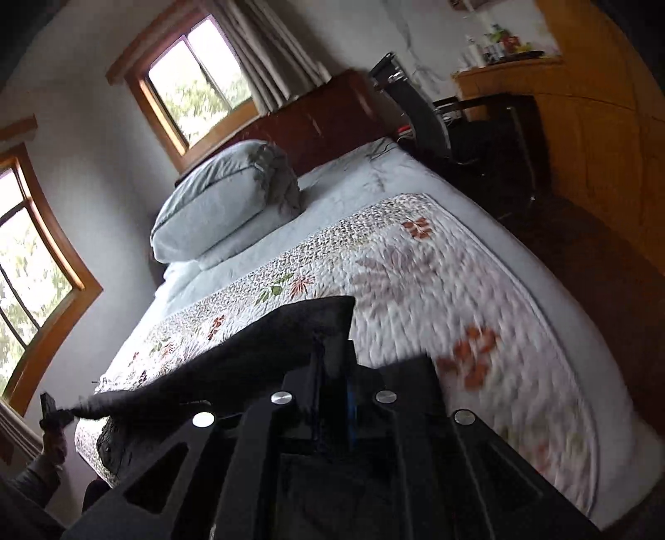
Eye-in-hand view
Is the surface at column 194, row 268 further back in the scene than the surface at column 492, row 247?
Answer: Yep.
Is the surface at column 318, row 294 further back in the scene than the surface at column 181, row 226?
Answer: Nope.
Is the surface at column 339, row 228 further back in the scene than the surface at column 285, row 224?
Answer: Nope.
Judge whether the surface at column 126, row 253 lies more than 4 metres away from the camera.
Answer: Nope.
